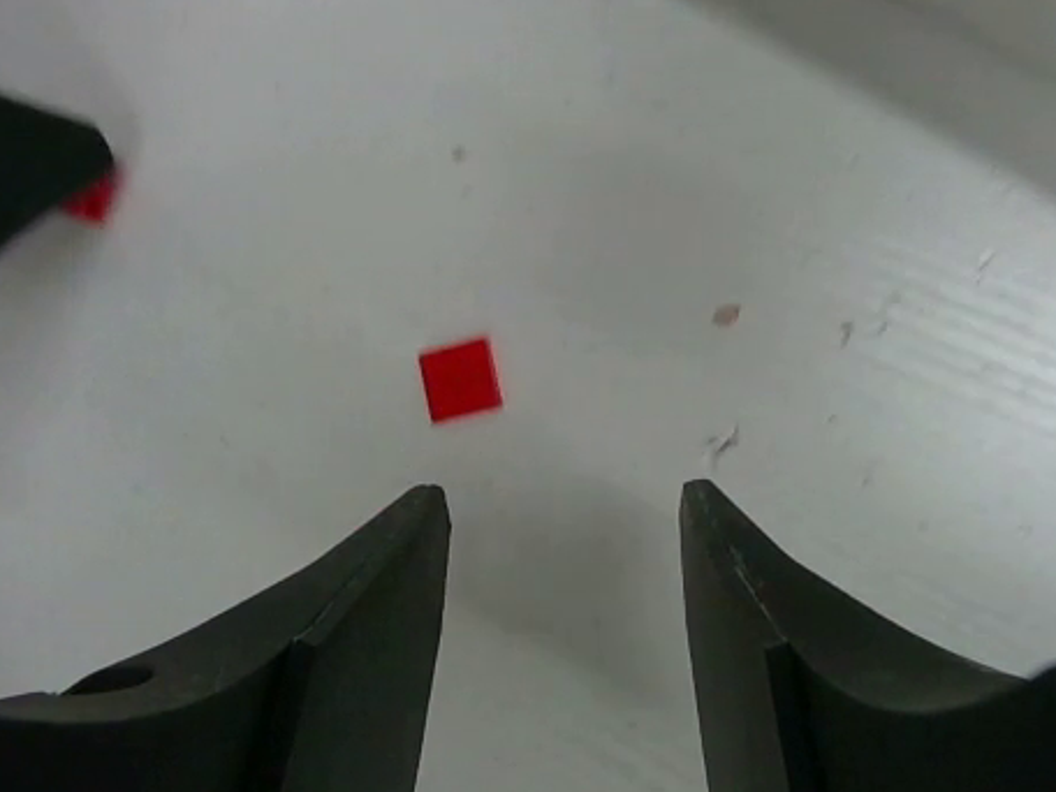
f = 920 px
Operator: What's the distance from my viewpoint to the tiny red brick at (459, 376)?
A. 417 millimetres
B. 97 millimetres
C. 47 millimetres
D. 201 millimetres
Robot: D. 201 millimetres
